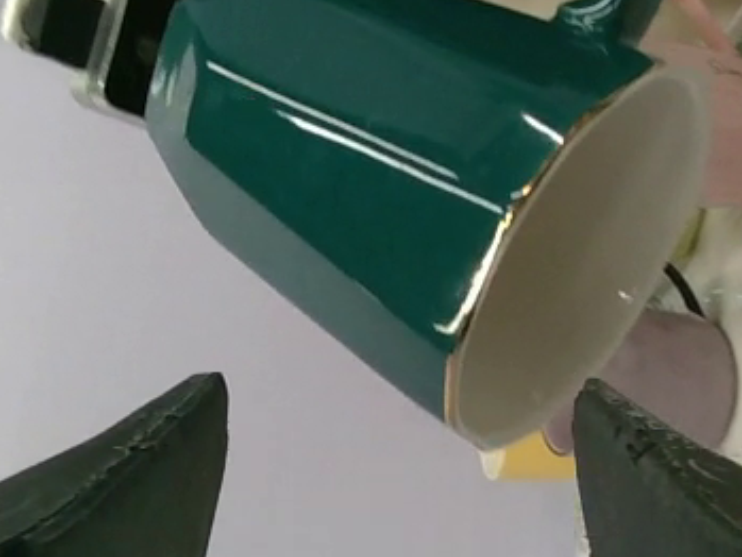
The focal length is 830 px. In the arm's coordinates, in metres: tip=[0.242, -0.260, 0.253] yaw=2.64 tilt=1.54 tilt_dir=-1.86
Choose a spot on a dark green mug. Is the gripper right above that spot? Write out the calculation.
Dark green mug: pixel (458, 175)
Going straight down, the gripper lands at: (483, 408)
Offset right in the image ~ 0.035 m (as if seen from straight overhead; perspective puts the point's pixel left of the landing spot)
Offset up in the image ~ 0.026 m
Image right, in the arm's axes = (cos(yaw), sin(yaw)) = (cos(2.64), sin(2.64)) = (-0.877, 0.481)
Image up, in the arm's axes = (-sin(yaw), cos(yaw)) = (-0.481, -0.877)
Move = offset right * image right + offset up * image up = 0.035 * (-0.877, 0.481) + 0.026 * (-0.481, -0.877) = (-0.043, -0.006) m
New position = tip + move = (0.242, -0.260) + (-0.043, -0.006) = (0.199, -0.266) m
Length of the move = sqrt((-0.043)**2 + (-0.006)**2) = 0.043 m
Lined up (within 0.02 m)? 0.043 >= 0.02, so no
